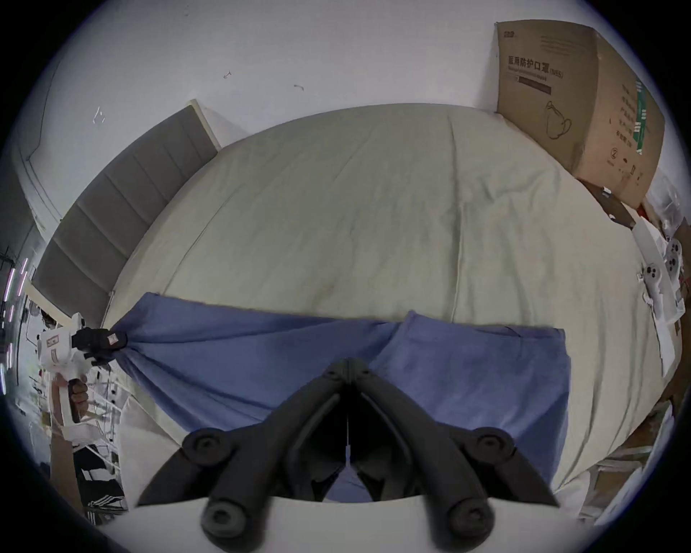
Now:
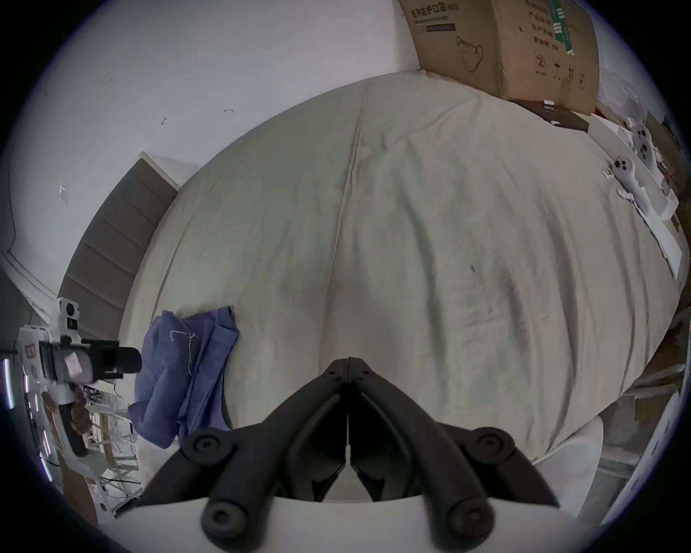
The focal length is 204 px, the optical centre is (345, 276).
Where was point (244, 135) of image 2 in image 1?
[307, 117]
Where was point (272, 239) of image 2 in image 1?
[370, 255]
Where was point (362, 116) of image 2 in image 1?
[456, 149]
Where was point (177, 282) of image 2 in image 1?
[213, 256]
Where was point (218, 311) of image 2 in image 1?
[287, 321]
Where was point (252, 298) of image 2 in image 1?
[340, 319]
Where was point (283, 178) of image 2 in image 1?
[375, 185]
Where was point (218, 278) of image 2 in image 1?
[284, 276]
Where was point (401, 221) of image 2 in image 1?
[509, 285]
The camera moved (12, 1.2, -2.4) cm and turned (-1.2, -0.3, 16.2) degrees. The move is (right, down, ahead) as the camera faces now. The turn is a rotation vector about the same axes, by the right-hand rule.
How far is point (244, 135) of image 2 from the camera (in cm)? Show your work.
In image 1: (307, 117)
Lens distortion: too large to triangulate
Estimated depth ≈ 76.7 cm
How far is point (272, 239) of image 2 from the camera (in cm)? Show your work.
In image 1: (370, 255)
Lens distortion: small
Without the rotation = (370, 255) rotated by (1.2, 0.3, -16.2) degrees = (364, 244)
Shift in x = 364 - 272 = 92 px
Pixels from centre = 364 - 345 = 19 px
Depth = (focal length × move right - pixels from centre × move ahead) / shift = (204 × 12 - 19 × (-2.4)) / 92 = (2448 - (-45.6)) / 92 = 2493.6 / 92 = 27.1 cm
